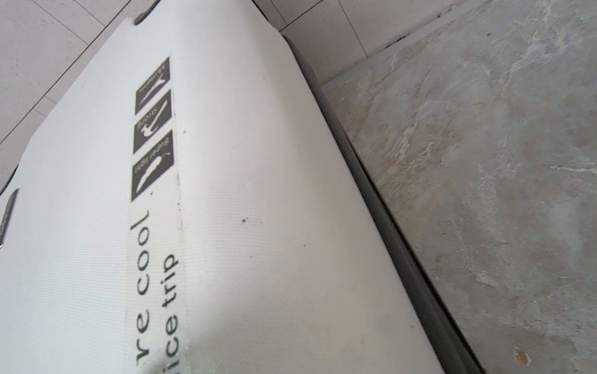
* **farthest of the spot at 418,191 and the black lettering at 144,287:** spot at 418,191
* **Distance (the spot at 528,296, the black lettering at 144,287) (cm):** 24.3
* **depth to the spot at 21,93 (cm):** 48.5
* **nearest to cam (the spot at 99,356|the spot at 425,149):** spot at 99,356
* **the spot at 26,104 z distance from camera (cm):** 50.0
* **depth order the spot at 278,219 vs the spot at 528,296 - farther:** spot at 528,296
